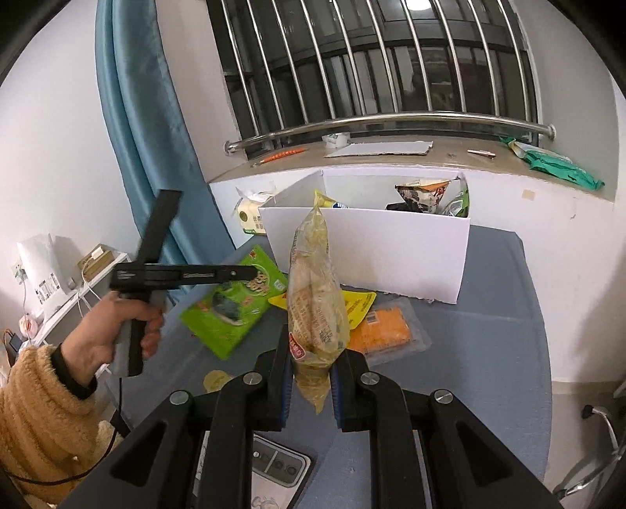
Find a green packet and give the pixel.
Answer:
(560, 165)

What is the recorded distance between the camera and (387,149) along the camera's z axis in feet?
1.783

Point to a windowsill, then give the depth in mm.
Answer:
(391, 157), 472 mm

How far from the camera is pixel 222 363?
268 mm

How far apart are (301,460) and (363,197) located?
0.440 metres

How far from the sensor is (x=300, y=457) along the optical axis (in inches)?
6.16

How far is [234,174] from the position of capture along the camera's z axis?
73.5cm

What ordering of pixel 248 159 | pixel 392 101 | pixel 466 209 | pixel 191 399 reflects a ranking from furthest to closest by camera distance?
pixel 248 159 → pixel 392 101 → pixel 466 209 → pixel 191 399

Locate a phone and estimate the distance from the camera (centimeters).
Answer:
(274, 466), 15.2 centimeters

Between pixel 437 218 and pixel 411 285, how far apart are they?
0.098 metres

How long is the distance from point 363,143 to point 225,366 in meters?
0.748

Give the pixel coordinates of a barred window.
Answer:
[372,67]

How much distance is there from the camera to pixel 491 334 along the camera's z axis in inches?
8.27

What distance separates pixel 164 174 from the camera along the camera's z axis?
569mm

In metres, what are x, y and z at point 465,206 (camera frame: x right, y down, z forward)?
(0.185, -0.076, 0.235)

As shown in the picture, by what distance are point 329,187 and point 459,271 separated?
12.89 inches

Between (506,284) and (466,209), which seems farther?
(506,284)

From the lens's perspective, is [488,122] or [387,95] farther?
[387,95]

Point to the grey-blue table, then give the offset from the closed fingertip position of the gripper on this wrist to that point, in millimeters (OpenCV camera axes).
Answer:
(489, 352), offset (194, 52, 65)

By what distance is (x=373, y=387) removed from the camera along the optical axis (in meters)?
0.068

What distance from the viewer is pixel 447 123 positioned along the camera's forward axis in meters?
0.687

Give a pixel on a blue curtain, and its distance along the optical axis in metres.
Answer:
[137, 118], 0.443 metres

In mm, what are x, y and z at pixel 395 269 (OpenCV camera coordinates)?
(105, -1, 280)
